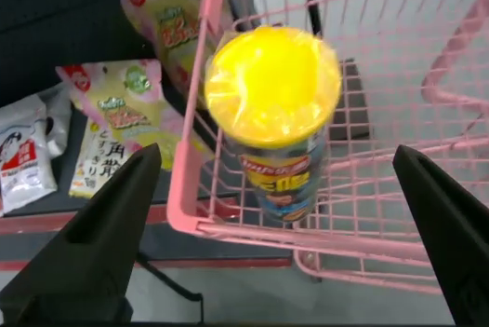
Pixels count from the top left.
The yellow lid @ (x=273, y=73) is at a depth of 0.153 m.
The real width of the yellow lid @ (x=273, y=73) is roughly 0.068 m.
